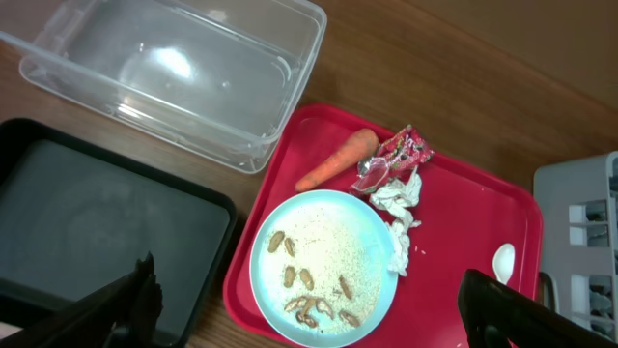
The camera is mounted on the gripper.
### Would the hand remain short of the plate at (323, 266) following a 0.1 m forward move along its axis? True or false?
True.

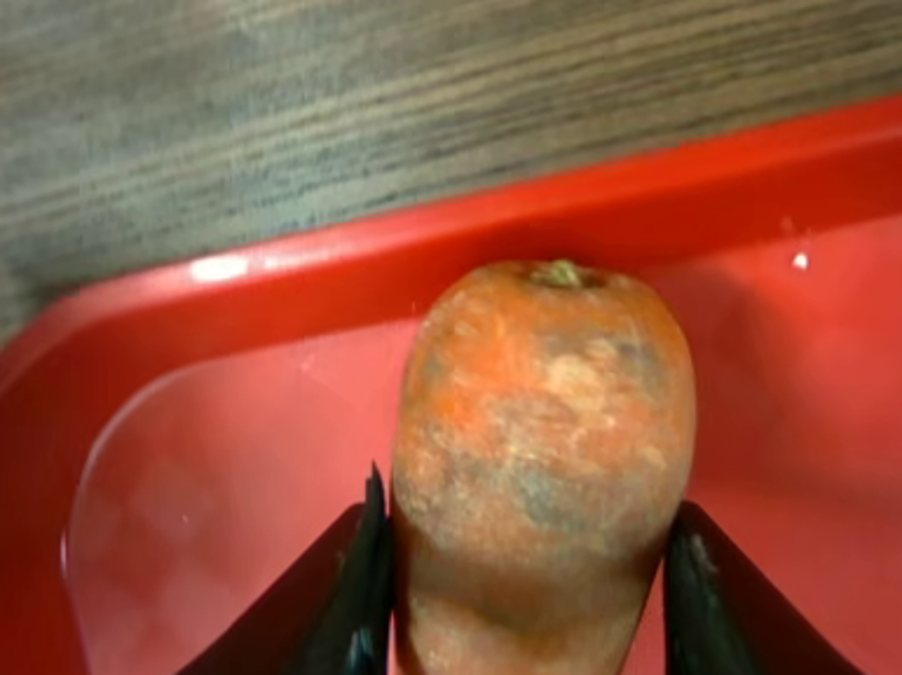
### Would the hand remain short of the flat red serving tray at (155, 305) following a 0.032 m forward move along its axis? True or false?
False.

